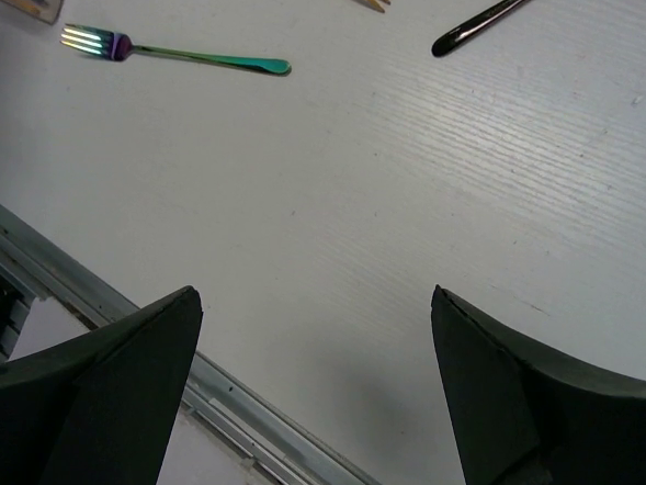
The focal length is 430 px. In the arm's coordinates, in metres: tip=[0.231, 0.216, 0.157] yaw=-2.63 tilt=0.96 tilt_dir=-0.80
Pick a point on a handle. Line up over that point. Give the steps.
Handle: at (451, 40)
Spot straight below the gripper: (400, 279)
Offset right in the picture ~ 0.035 m
Offset up in the picture ~ 0.151 m
Picture right, in the arm's axes = (cos(yaw), sin(yaw)) = (cos(-2.63), sin(-2.63)) = (-0.872, -0.490)
Picture up, in the arm's axes = (-sin(yaw), cos(yaw)) = (0.490, -0.872)
Move = offset right * picture right + offset up * picture up = 0.035 * (-0.872, -0.490) + 0.151 * (0.490, -0.872) = (0.043, -0.149) m
New position = tip + move = (0.231, 0.216) + (0.043, -0.149) = (0.274, 0.067) m
Length of the move = sqrt(0.043**2 + (-0.149)**2) = 0.155 m
Lined up already (within 0.02 m)? 0.155 >= 0.02, so no
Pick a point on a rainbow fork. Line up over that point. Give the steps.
Rainbow fork: at (110, 45)
Spot straight below the gripper: (400, 279)
Offset right in the picture ~ -0.245 m
Offset up in the picture ~ 0.194 m
Picture right, in the arm's axes = (cos(yaw), sin(yaw)) = (cos(-2.63), sin(-2.63)) = (-0.872, -0.490)
Picture up, in the arm's axes = (-sin(yaw), cos(yaw)) = (0.490, -0.872)
Move = offset right * picture right + offset up * picture up = -0.245 * (-0.872, -0.490) + 0.194 * (0.490, -0.872) = (0.309, -0.049) m
New position = tip + move = (0.231, 0.216) + (0.309, -0.049) = (0.540, 0.167) m
Length of the move = sqrt(0.309**2 + (-0.049)**2) = 0.313 m
Lined up already (within 0.02 m)? 0.313 >= 0.02, so no
